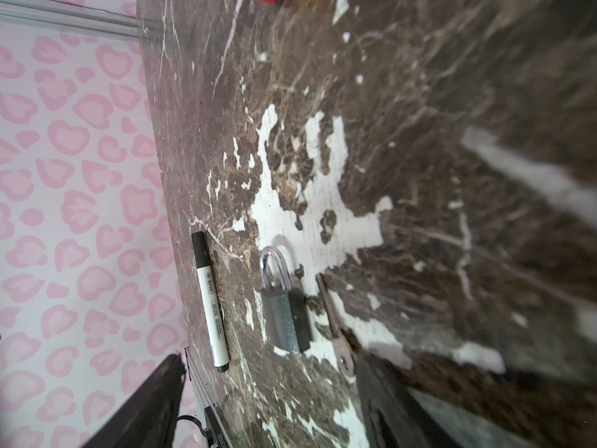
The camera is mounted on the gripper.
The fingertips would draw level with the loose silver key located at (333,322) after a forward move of 1.8 centimeters.
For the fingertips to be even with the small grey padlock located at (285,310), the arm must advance 3.2 centimeters.
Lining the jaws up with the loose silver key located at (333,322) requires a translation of 2.9 centimeters to the right and 0.3 centimeters up.
